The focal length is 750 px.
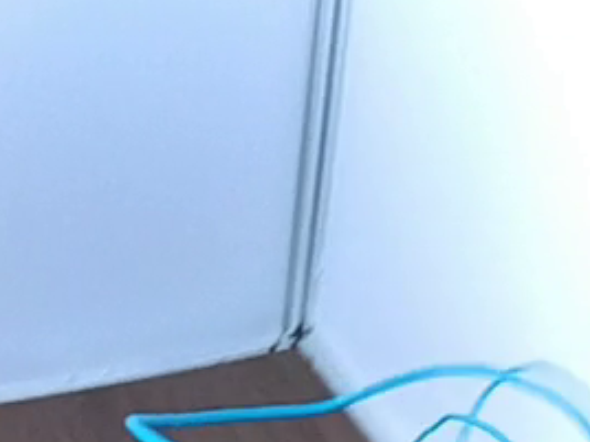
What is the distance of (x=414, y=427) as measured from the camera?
0.740 metres

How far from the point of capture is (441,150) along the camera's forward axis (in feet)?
2.142

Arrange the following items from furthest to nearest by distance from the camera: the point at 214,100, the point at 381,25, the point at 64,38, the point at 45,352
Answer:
1. the point at 45,352
2. the point at 214,100
3. the point at 381,25
4. the point at 64,38

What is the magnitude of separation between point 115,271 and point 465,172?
39.7 centimetres

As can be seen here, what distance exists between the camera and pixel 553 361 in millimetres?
552

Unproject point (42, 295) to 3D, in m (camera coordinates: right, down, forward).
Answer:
(-0.272, 0.083, 0.776)

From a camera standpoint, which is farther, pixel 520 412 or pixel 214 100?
pixel 214 100

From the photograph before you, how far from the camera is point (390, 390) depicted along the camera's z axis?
0.774 metres

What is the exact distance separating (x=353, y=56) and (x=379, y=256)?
0.686ft

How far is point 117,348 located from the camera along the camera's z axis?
0.847 meters

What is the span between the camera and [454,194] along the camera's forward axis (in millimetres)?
642

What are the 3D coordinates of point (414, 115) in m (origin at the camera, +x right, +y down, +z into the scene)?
(0.111, -0.097, 0.679)

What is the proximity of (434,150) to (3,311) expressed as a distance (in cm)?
47.9

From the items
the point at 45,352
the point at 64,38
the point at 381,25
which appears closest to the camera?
the point at 64,38

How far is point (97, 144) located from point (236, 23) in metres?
0.184

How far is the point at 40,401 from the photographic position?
2.481 feet

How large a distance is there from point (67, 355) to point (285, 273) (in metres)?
0.280

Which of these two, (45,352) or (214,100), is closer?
(214,100)

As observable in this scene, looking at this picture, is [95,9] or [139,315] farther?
[139,315]

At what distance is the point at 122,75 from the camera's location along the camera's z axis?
70.1 cm

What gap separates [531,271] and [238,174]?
364 millimetres

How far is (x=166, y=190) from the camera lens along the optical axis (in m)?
0.784

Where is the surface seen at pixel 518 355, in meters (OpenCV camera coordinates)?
(0.183, 0.111, 0.590)
